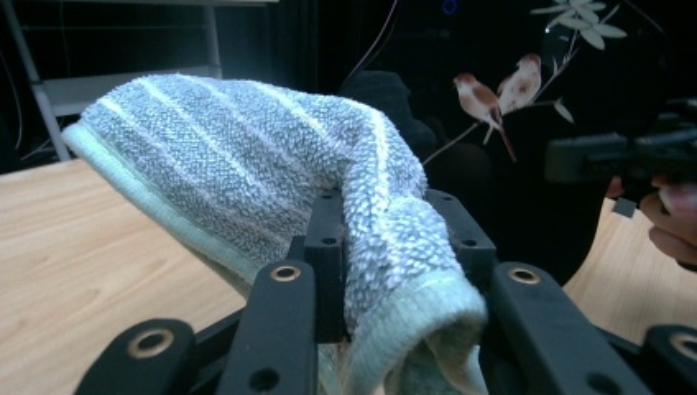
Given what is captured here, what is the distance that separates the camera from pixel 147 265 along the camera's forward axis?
0.958ft

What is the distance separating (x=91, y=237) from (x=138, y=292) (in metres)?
0.09

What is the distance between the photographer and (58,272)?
0.912 ft

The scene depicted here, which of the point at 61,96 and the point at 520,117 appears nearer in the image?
the point at 520,117

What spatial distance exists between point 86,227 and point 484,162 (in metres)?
0.34

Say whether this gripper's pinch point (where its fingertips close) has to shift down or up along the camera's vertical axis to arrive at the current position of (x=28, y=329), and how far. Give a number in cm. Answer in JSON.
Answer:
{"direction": "down", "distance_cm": 8.0}

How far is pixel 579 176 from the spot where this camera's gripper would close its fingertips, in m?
0.16

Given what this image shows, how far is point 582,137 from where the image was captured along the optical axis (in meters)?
0.22

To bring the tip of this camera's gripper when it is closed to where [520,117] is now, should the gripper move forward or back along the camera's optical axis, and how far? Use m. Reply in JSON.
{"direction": "forward", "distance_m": 0.108}

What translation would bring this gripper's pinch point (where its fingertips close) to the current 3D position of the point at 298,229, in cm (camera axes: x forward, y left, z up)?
(-0.7, 2.5, -0.2)

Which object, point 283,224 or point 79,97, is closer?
point 283,224

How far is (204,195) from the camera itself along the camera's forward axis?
0.10m

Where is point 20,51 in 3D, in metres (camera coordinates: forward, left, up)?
(1.290, 1.193, 0.531)

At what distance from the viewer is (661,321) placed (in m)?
0.29

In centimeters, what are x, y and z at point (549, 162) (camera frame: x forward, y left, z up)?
(21.0, -11.9, 2.1)

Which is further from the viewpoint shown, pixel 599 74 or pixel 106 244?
pixel 106 244

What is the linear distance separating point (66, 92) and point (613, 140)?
6.108 ft

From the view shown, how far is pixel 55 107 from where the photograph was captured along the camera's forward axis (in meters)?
1.44

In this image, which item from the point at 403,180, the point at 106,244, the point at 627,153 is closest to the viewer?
the point at 403,180

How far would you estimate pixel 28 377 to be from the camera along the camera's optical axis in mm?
210

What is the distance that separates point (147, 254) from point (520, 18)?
1.065ft

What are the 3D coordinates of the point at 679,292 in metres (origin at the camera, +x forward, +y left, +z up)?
(0.324, -0.302, -0.086)

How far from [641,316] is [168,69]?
77.28 inches

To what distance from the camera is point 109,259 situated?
294mm

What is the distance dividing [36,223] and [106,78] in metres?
1.55

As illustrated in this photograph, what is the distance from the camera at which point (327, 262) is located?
0.07 meters

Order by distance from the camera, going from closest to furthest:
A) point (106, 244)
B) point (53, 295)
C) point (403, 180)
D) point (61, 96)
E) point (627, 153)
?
point (403, 180)
point (627, 153)
point (53, 295)
point (106, 244)
point (61, 96)
